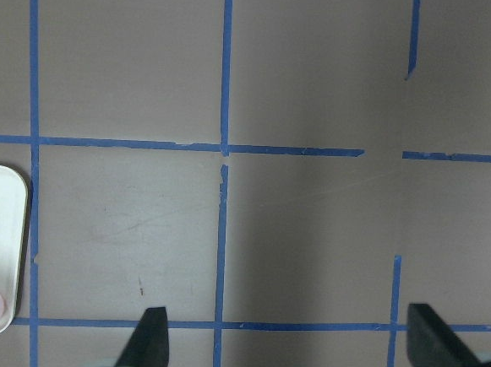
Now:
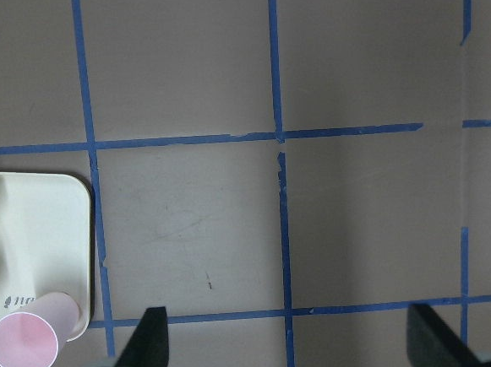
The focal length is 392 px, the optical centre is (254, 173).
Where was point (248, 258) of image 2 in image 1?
[183, 267]
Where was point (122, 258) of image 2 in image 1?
[54, 256]
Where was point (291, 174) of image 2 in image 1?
[233, 187]
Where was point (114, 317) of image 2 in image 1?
[40, 315]
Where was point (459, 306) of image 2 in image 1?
[387, 333]
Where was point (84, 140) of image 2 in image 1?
[28, 134]
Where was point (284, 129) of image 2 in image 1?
[229, 143]
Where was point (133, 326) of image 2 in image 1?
[59, 327]
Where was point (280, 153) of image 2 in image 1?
[223, 166]
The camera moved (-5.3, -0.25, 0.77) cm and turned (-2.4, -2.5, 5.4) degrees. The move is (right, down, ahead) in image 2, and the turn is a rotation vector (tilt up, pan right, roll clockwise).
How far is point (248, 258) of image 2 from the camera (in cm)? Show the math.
Same point in image 1: (183, 267)
Lens distortion: small
Corrected for the turn = (183, 267) rotated by (2.4, 2.5, -5.4) degrees = (209, 255)
Disparity in x = 209 − 248 = -39 px
Pixels from centre = 209 − 254 = -45 px
Depth = (focal length × move right − pixels from centre × move ahead) ÷ disparity = (392 × (-5.3) − (-45) × 0.77) ÷ (-39) = (-2077.6 − (-34.65)) ÷ (-39) = -2042.95 ÷ (-39) = 52.4 cm
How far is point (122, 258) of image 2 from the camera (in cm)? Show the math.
Same point in image 1: (54, 256)
Lens distortion: small
Corrected for the turn = (54, 256) rotated by (2.4, 2.5, -5.4) degrees = (84, 255)
Disparity in x = 84 − 122 = -38 px
Pixels from centre = 84 − 254 = -170 px
Depth = (focal length × move right − pixels from centre × move ahead) ÷ disparity = (392 × (-5.3) − (-170) × 0.77) ÷ (-38) = (-2077.6 − (-130.9)) ÷ (-38) = -1946.7 ÷ (-38) = 51.2 cm
